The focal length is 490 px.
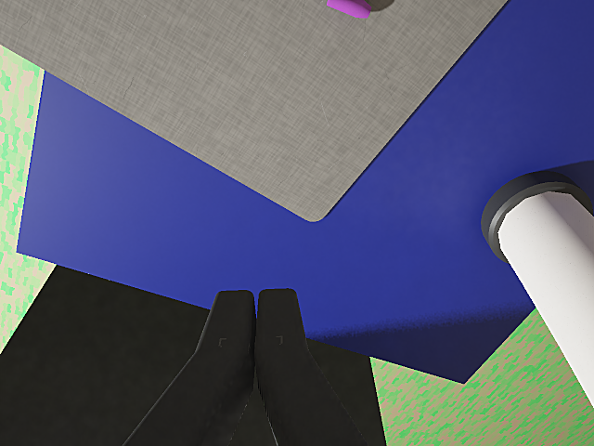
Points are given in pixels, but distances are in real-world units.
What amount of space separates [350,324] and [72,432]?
1.083 feet

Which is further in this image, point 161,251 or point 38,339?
point 38,339

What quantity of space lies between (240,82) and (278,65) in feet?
0.104

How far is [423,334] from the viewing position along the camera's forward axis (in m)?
0.529

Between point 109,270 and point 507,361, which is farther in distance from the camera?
point 507,361

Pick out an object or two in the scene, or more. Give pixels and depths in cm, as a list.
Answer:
- plug (352, 7): 33.4 cm

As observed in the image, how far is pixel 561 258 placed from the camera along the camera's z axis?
346 millimetres

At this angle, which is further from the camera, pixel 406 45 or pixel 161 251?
pixel 161 251

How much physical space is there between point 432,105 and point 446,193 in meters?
0.085

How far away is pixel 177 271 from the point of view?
0.475 metres

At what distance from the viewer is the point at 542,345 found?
1.770m

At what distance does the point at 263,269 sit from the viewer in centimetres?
47.6

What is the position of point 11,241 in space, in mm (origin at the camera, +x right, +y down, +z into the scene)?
(-858, 54, 1467)

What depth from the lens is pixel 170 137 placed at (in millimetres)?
396

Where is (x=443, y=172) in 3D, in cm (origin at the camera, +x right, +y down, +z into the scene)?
(12.6, -4.4, 42.2)

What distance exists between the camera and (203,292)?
0.490 meters

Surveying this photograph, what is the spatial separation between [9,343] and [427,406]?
171.4 centimetres

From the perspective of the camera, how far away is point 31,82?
1.210 metres
